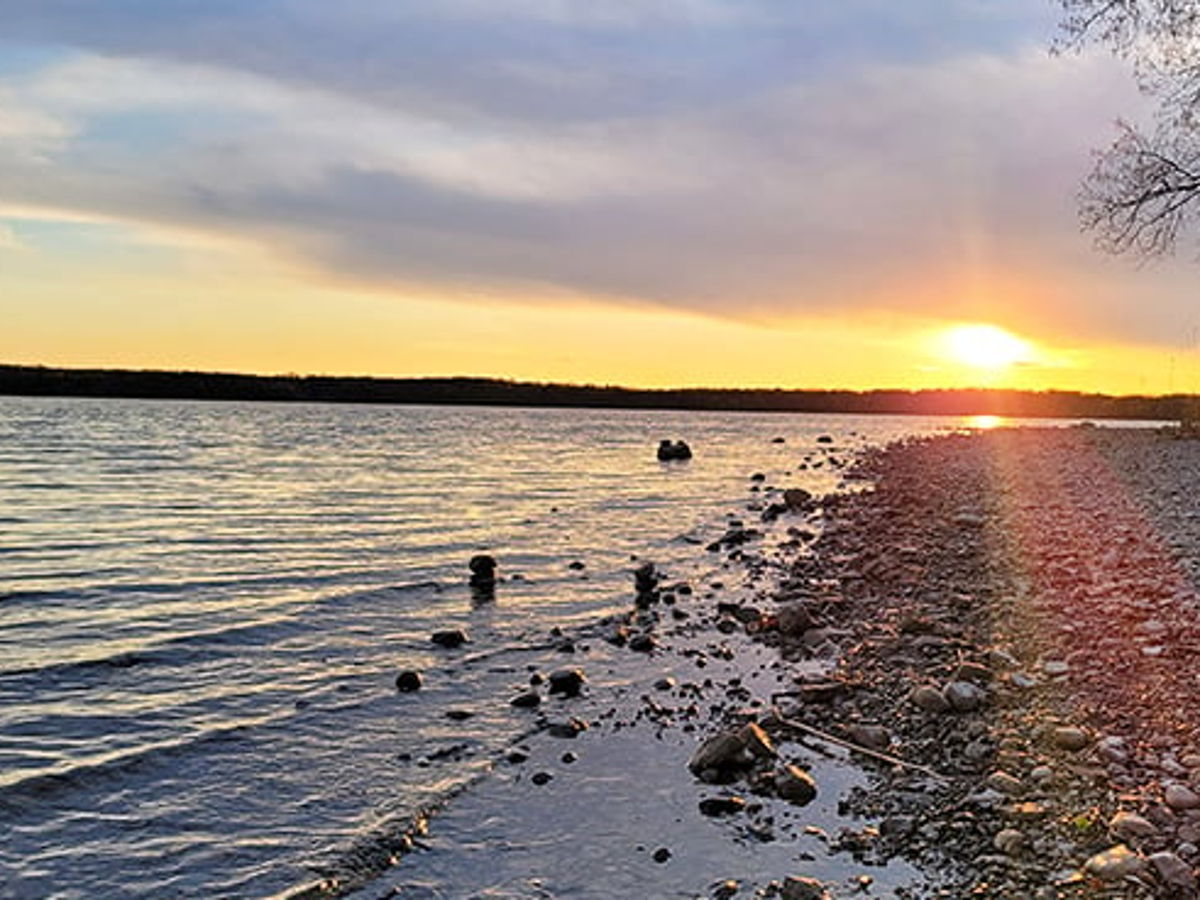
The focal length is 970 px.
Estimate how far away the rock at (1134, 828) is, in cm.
434.0
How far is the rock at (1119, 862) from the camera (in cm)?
403.9
